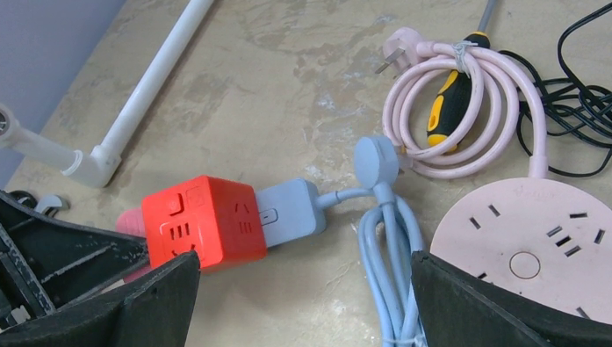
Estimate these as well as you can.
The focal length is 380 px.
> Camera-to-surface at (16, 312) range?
roughly 216 mm
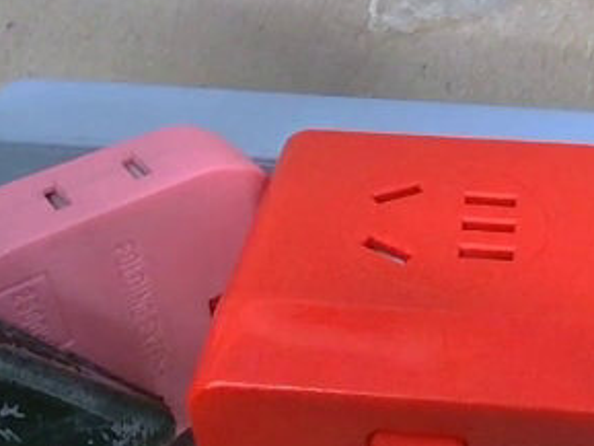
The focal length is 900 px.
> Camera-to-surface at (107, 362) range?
roughly 150 mm
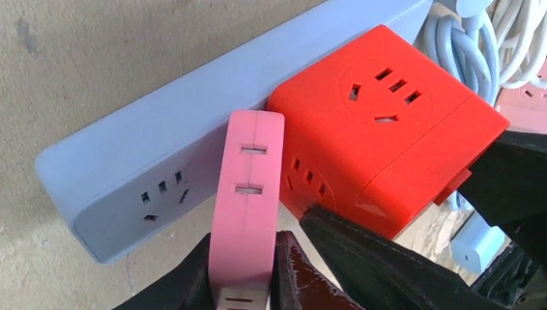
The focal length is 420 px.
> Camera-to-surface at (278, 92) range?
roughly 134 mm
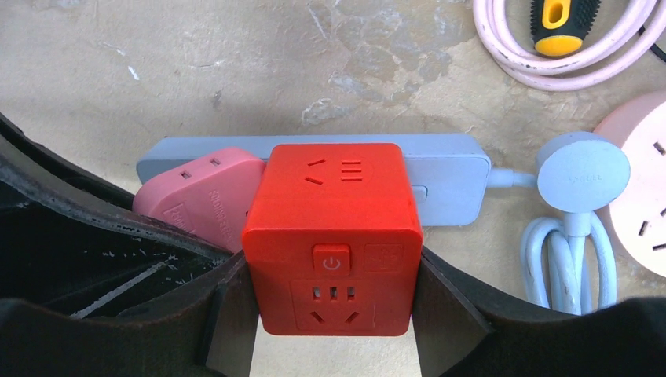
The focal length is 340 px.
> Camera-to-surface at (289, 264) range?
roughly 115 mm
